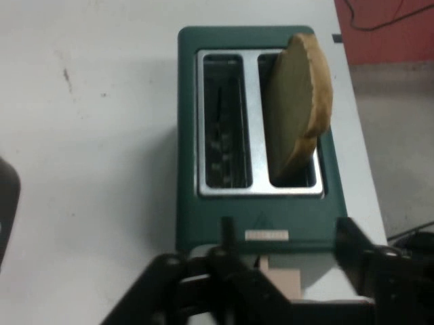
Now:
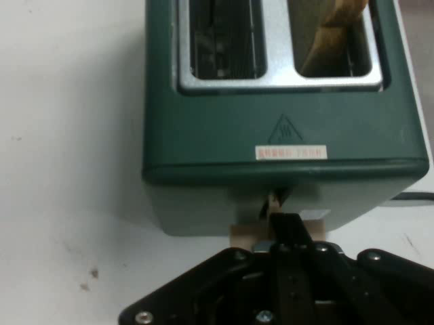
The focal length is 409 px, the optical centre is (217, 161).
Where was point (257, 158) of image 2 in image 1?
[246, 238]
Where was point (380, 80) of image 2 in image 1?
[322, 190]
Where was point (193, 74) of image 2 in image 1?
[207, 183]
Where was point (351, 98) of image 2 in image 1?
[303, 201]
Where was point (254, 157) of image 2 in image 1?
[244, 237]
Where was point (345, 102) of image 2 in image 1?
[300, 204]
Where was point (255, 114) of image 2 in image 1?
[245, 211]
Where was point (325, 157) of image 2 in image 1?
[287, 237]
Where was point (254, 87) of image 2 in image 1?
[244, 193]
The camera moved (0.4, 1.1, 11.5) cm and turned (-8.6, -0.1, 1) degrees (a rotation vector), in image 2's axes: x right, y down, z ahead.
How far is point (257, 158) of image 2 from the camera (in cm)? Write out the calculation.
Same point in image 1: (246, 238)
Lens distortion: small
Corrected for the turn = (246, 238) rotated by (8.6, 0.1, -1) degrees = (247, 175)
Shift in y = 175 - 158 = 17 px
Pixels from centre = 175 - 161 = 14 px
Depth = (focal length * move down - pixels from centre * move ahead) / shift = (409 * 1.1 - 14 * 11.5) / 17 = (449.9 - 161) / 17 = 288.9 / 17 = 17.0 cm
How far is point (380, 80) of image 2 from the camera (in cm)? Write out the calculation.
Same point in image 1: (322, 190)
Lens distortion: small
Corrected for the turn = (322, 190) rotated by (8.6, 0.1, -1) degrees = (323, 127)
Shift in x = 323 - 380 = -57 px
Pixels from centre = 323 - 217 = 106 px
Depth = (focal length * move right - pixels from centre * move ahead) / shift = (409 * 0.4 - 106 * 11.5) / (-57) = (163.6 - 1219) / (-57) = -1055.4 / (-57) = 18.5 cm
